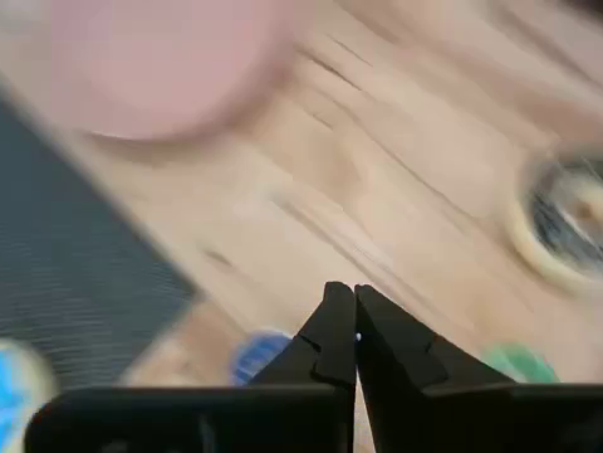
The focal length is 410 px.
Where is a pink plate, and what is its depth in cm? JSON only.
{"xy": [160, 62], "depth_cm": 30.4}
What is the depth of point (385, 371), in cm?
7.4
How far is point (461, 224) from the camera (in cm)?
25.6
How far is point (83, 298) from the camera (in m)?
0.271
